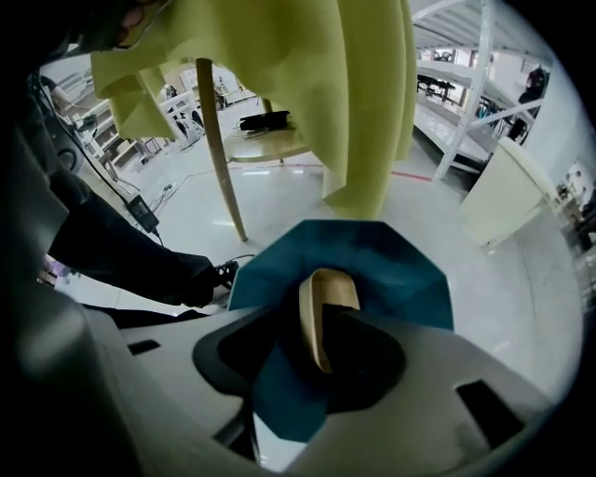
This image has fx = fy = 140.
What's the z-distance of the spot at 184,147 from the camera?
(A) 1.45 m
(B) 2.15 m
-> A
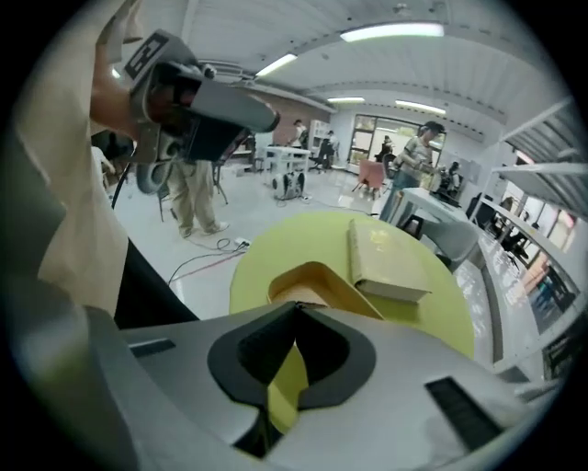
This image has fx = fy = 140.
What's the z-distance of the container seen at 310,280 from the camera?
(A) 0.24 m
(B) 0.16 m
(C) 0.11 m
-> A
